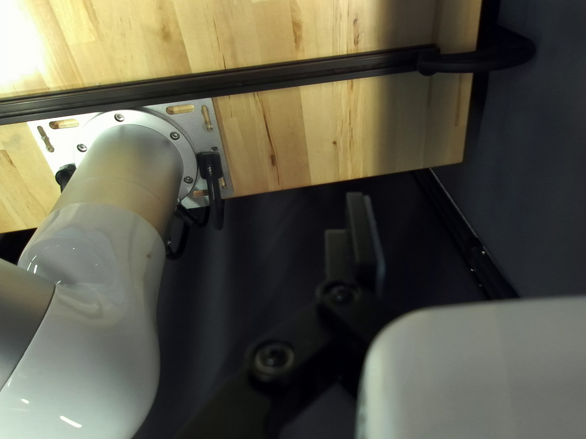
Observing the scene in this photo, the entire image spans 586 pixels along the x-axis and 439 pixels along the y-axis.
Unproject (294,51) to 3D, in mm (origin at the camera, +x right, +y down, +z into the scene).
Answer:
(1, -168, 433)

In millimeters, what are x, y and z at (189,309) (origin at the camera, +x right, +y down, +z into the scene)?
(-153, 135, 655)

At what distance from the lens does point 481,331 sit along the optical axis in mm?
72

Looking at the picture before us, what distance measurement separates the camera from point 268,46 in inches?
16.86

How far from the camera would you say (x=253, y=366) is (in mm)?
92

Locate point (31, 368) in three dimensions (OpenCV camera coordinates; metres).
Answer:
(-0.135, 0.077, 0.231)

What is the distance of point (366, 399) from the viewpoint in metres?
0.070

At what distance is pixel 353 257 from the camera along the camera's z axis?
0.111 m

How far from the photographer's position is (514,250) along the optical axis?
555 millimetres

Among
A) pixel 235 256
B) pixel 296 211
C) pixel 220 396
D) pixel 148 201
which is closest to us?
pixel 220 396

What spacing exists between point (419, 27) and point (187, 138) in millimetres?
267

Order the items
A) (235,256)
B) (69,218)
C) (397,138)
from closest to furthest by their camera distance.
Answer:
(69,218) < (397,138) < (235,256)

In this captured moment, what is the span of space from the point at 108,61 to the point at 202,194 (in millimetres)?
166

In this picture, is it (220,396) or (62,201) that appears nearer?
(220,396)

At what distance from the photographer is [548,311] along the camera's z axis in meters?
0.074

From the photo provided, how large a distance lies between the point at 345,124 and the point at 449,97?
118mm

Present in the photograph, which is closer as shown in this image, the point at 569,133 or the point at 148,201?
the point at 148,201

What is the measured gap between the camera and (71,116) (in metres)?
0.445

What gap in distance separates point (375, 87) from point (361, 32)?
2.26 inches

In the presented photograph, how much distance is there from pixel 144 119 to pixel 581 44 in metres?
0.428

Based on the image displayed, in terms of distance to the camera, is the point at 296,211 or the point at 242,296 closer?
the point at 242,296

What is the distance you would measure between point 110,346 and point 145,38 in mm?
295

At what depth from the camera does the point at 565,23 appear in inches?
15.81
